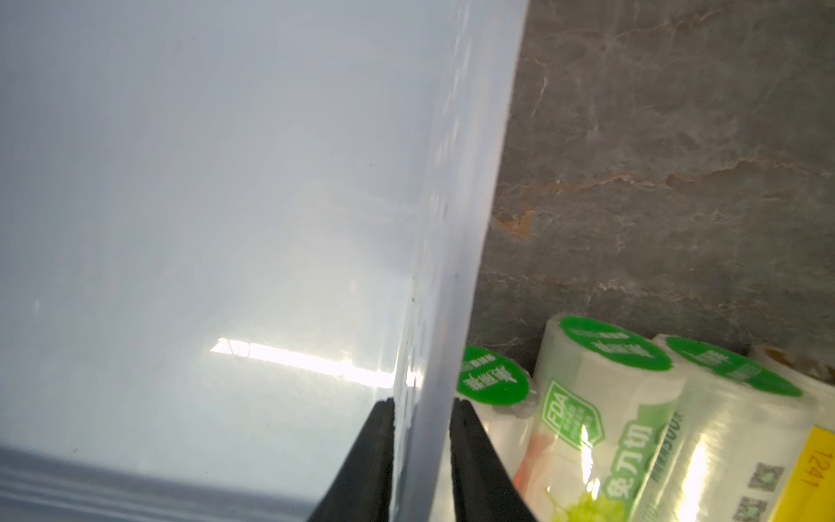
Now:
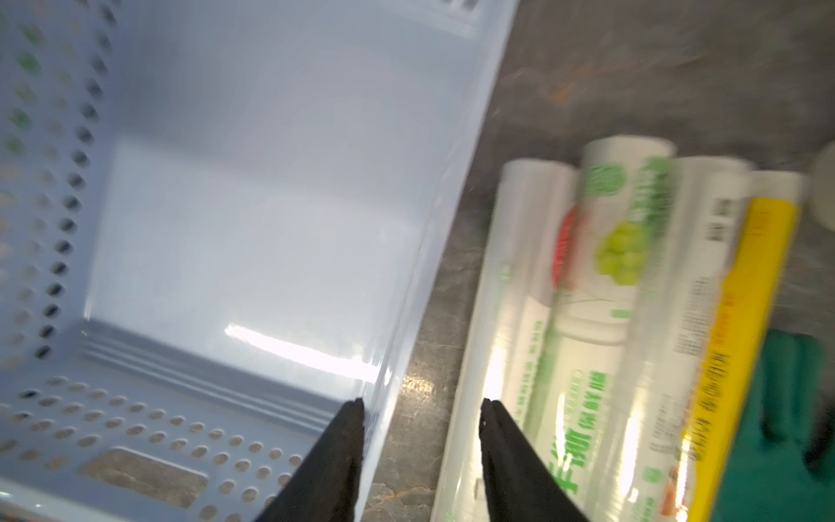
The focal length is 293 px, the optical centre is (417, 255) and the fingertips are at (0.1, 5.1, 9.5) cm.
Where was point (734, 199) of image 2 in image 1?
[782, 466]
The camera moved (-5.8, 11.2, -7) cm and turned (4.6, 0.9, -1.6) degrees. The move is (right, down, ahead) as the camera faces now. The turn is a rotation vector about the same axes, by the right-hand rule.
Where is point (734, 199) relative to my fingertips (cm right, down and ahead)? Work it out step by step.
Match in image 1: (782, 466)
Lens distortion: small
Without the rotation = (782, 466) rotated by (-4.6, -0.9, 1.6) degrees = (787, 510)
Parallax in y = 510 − 199 = 311 px
Pixels from centre = 510 − 255 = 255 px
Depth = (focal length × move down − pixels from centre × move ahead) / parallax = (293 × 11.2 − 255 × (-7)) / 311 = (3281.6 − (-1785)) / 311 = 5066.6 / 311 = 16.3 cm
Right of the camera ≈ 17.7 cm
Down from the camera ≈ -2.9 cm
Offset = (right, down, depth) − fingertips = (17.7, -2.9, 16.3) − (0.1, 5.1, 9.5) = (17.6, -8.0, 6.8) cm
If I closed now, would that point be between the fingertips? no
